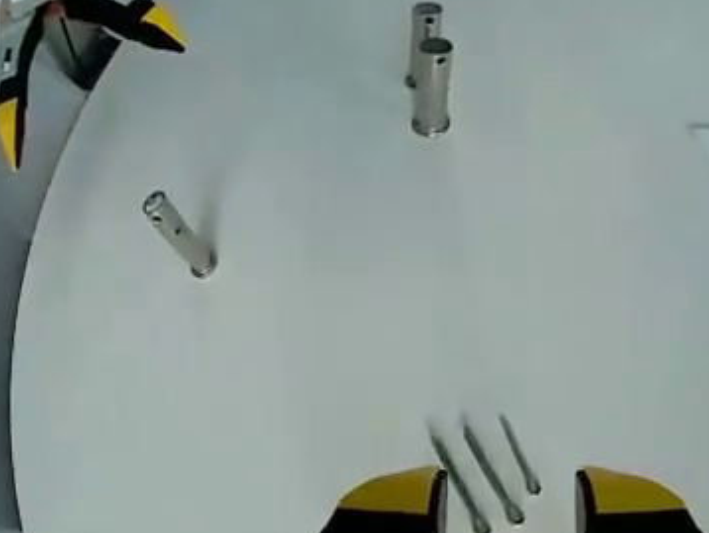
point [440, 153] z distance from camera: 0.254 m
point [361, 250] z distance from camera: 0.230 m
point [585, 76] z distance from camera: 0.279 m
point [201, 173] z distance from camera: 0.279 m
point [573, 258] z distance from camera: 0.208 m
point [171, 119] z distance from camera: 0.317 m
